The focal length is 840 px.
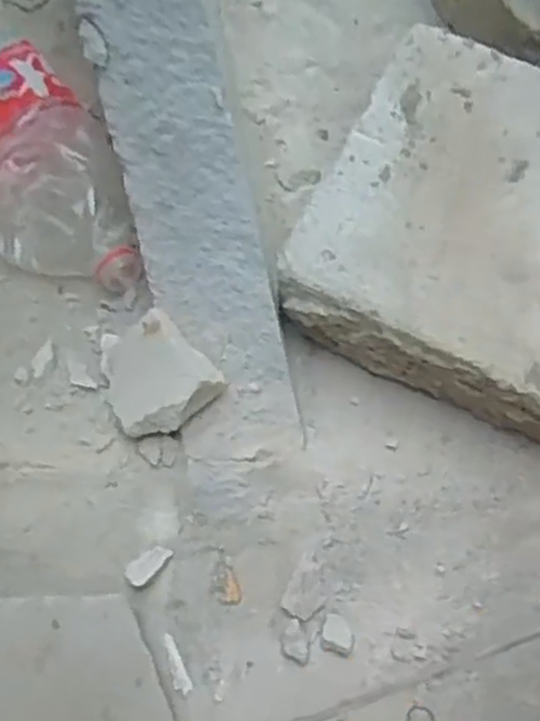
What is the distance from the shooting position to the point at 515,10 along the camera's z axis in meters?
0.555

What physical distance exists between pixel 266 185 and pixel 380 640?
32.4 centimetres

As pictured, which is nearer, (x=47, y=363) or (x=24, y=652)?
(x=24, y=652)

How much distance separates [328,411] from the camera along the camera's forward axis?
55.0 cm

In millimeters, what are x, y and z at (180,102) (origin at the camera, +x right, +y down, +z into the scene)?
(-50, -149, 522)

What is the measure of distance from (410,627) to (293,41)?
44.0 cm

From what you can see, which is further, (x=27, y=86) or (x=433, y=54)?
(x=27, y=86)

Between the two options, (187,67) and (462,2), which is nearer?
(187,67)

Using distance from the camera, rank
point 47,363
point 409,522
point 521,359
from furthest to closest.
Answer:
point 47,363 > point 409,522 > point 521,359

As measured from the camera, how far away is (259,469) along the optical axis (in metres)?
0.531

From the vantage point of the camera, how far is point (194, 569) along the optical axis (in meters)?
0.522

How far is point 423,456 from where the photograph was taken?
0.534 meters

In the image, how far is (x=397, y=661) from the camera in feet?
1.601

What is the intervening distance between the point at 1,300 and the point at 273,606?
0.926 feet

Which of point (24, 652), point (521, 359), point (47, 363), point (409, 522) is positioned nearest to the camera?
point (24, 652)

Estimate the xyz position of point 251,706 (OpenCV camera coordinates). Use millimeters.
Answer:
(-11, 209, 489)

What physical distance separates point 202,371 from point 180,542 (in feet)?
0.360

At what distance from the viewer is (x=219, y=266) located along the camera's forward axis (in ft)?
1.765

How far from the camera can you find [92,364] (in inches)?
22.80

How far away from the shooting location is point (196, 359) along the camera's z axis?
1.726 feet

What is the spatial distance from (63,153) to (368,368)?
241 millimetres

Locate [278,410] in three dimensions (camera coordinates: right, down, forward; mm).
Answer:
(7, 33, 533)

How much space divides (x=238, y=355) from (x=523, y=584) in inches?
9.02
